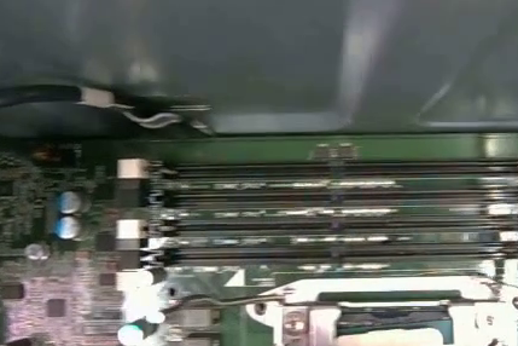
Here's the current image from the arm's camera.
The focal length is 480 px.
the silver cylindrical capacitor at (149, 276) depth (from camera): 0.17 m
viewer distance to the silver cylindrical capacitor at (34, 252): 0.17 m
